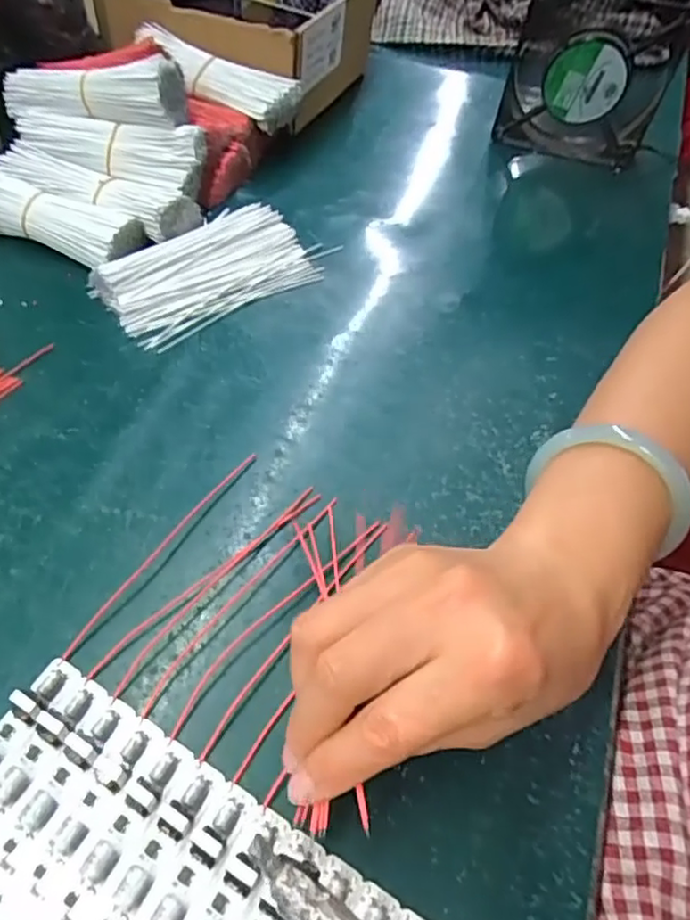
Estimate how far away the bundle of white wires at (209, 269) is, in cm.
44.4
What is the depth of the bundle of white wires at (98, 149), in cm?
47.4
